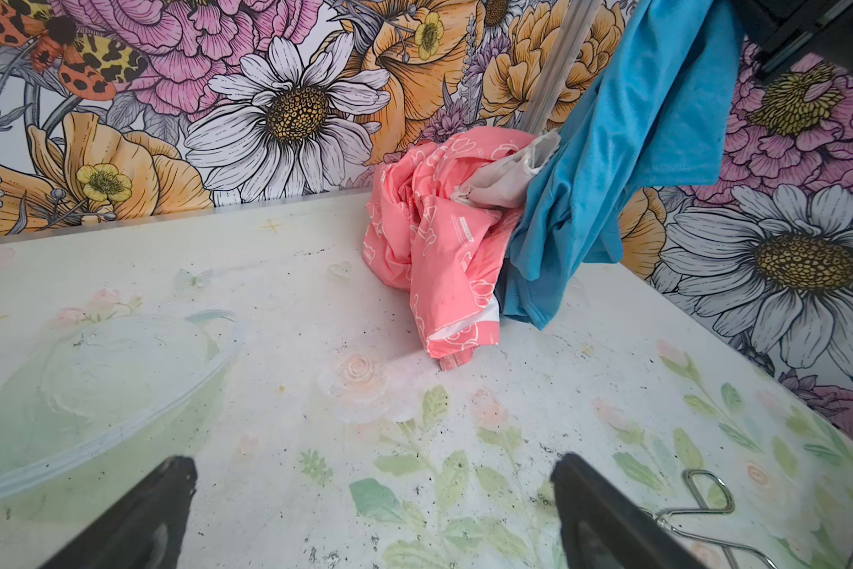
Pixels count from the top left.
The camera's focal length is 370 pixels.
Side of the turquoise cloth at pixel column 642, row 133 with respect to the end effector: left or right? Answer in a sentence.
Relative to my fingers, the turquoise cloth at pixel column 642, row 133 is on my right.
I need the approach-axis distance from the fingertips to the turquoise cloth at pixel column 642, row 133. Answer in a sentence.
Along the tool axis, the turquoise cloth at pixel column 642, row 133 sits beyond the tool tip by 258mm.
